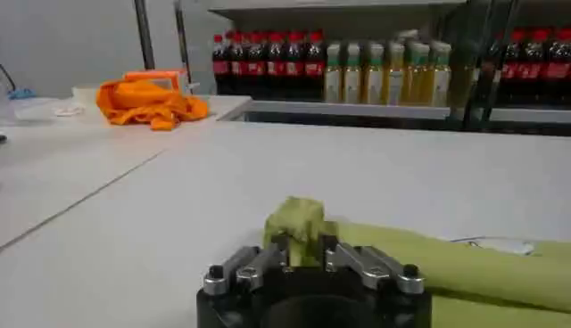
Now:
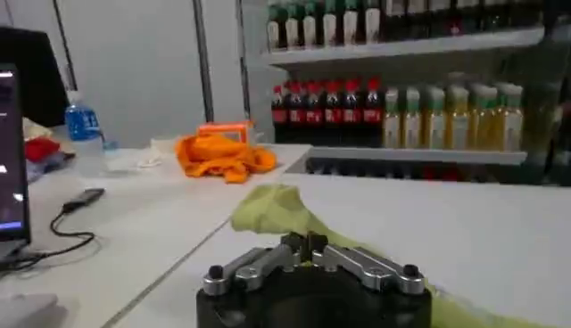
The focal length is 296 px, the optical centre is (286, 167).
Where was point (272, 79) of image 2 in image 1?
[214, 29]
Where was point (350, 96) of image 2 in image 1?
[292, 49]
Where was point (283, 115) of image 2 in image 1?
[224, 66]
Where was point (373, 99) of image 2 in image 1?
[315, 52]
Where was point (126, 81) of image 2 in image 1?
[44, 23]
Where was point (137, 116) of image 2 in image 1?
[63, 66]
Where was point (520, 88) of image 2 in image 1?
[449, 47]
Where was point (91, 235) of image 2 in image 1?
out of view
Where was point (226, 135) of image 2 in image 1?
[154, 82]
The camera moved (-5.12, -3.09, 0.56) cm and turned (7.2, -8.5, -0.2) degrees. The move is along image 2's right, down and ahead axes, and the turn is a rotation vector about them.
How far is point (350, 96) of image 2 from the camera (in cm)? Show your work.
Same point in image 1: (292, 49)
Lens distortion: small
Corrected for the turn = (292, 49) rotated by (-7.2, 8.5, 0.2) degrees = (336, 89)
Shift in x = 336 - 350 = -14 px
Pixels from centre = 336 - 286 = 50 px
Depth = (focal length · move right - pixels from centre · move ahead) / shift = (296 · (-5.12) - 50 · 0.56) / (-14) = (-1515.52 - 28) / (-14) = -1543.52 / (-14) = 110.3 cm
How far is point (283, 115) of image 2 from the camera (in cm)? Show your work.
Same point in image 1: (224, 66)
Lens distortion: small
Corrected for the turn = (224, 66) rotated by (-7.2, 8.5, 0.2) degrees = (270, 107)
Shift in x = 270 - 283 = -13 px
Pixels from centre = 270 - 286 = -16 px
Depth = (focal length · move right - pixels from centre · move ahead) / shift = (296 · (-5.12) - (-16) · 0.56) / (-13) = (-1515.52 - (-8.96)) / (-13) = -1506.56 / (-13) = 115.9 cm
